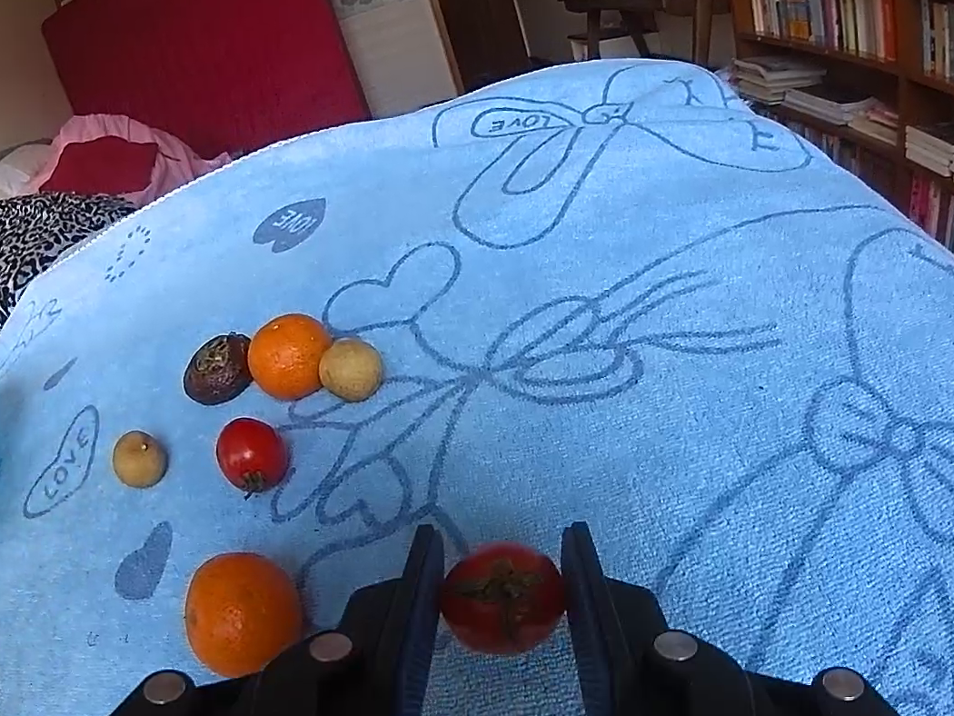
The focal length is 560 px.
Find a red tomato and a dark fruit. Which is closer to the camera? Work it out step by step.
Red tomato: pixel (503, 600), depth ≈ 10.7 cm
Dark fruit: pixel (215, 374), depth ≈ 24.5 cm
Comparison: 10.7 < 24.5
Answer: red tomato
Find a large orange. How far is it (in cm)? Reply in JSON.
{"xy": [241, 608], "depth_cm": 13.3}
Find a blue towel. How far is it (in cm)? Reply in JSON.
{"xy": [640, 317], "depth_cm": 22.2}
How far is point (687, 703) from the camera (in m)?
0.06
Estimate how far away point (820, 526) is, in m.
0.14
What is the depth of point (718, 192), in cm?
27.7
